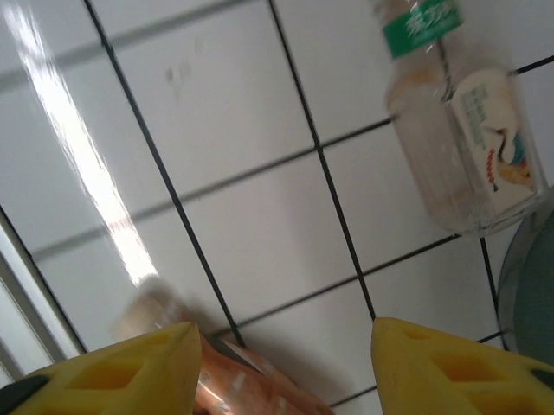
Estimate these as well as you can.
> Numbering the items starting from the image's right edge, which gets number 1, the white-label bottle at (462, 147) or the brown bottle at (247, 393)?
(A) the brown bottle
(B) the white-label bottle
(B)
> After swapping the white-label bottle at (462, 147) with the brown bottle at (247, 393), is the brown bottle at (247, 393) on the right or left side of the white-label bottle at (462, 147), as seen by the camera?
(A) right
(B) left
(A)
